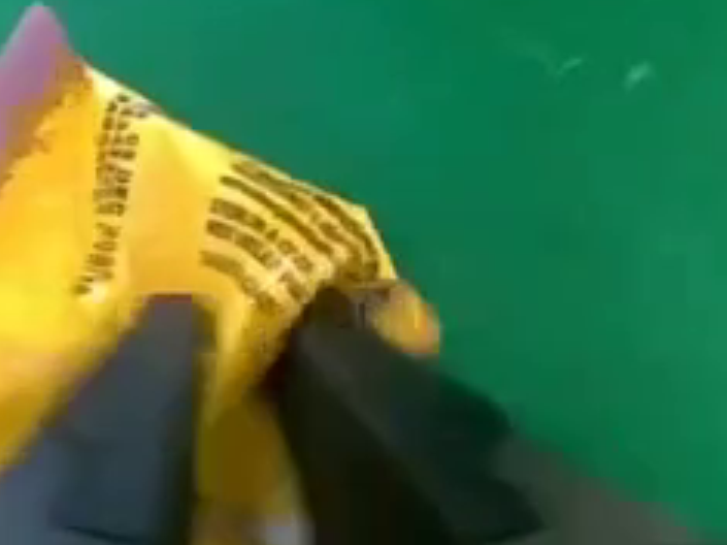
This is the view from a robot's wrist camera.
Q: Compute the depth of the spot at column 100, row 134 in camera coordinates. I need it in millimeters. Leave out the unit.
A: 104
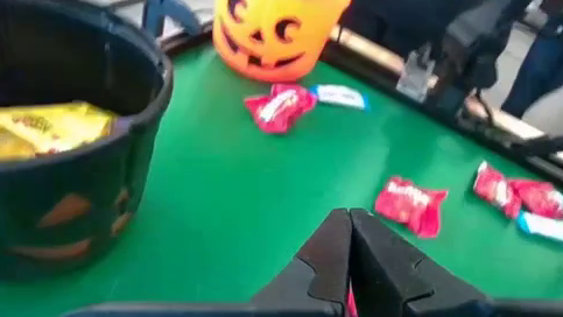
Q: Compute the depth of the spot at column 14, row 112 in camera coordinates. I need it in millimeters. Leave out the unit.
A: 263
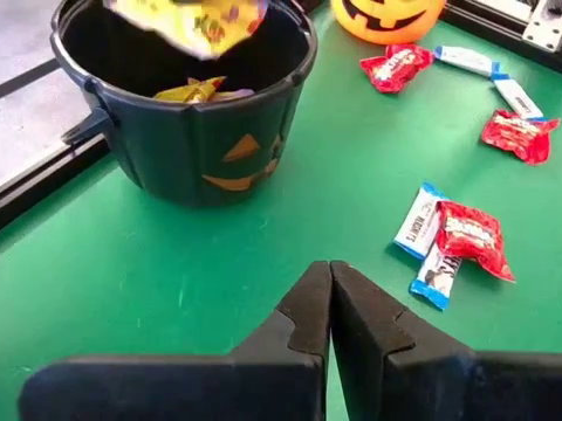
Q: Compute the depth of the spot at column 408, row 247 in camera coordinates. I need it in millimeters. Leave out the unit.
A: 328
